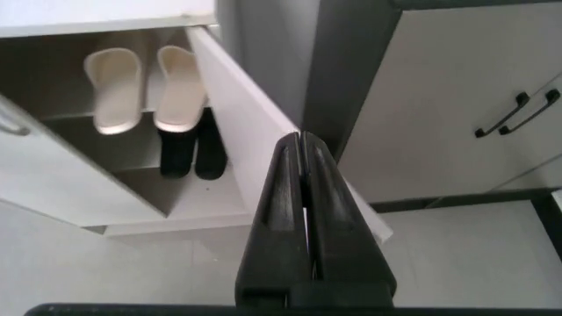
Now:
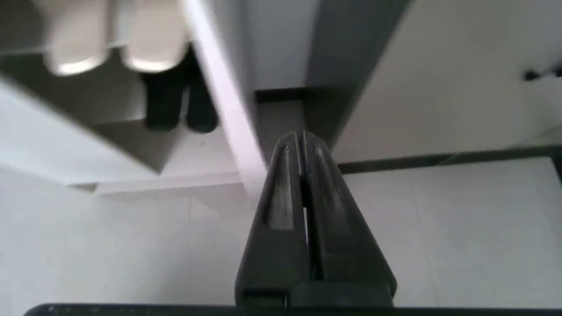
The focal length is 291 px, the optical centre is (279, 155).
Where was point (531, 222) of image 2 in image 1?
[520, 265]
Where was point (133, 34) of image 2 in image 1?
[162, 104]
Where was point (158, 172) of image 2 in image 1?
[166, 215]
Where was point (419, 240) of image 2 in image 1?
[413, 282]
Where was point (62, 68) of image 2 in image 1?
[104, 130]
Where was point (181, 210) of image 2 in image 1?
[184, 252]
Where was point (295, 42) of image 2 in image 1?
[292, 101]
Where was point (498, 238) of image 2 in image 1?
[489, 280]
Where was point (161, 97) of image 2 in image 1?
[175, 149]
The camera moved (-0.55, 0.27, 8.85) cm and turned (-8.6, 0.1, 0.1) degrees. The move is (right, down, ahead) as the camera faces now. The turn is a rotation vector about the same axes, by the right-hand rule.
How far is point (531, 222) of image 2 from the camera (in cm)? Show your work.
Match in image 1: (520, 265)
Lens distortion: small
Without the rotation = (520, 265) rotated by (8.6, -0.1, -0.1) degrees = (509, 217)
Disparity in x = 509 - 531 = -22 px
Pixels from centre = 509 - 279 = 230 px
Depth = (focal length × move right - pixels from centre × move ahead) / disparity = (291 × (-0.55) - 230 × 8.85) / (-22) = (-160.05 - 2035.5) / (-22) = -2195.55 / (-22) = 99.8 cm
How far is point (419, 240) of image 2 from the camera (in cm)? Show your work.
Match in image 1: (413, 282)
Lens distortion: small
Without the rotation = (413, 282) rotated by (8.6, -0.1, -0.1) degrees = (406, 233)
Disparity in x = 406 - 419 = -13 px
Pixels from centre = 406 - 279 = 127 px
Depth = (focal length × move right - pixels from centre × move ahead) / disparity = (291 × (-0.55) - 127 × 8.85) / (-13) = (-160.05 - 1123.95) / (-13) = -1284 / (-13) = 98.8 cm
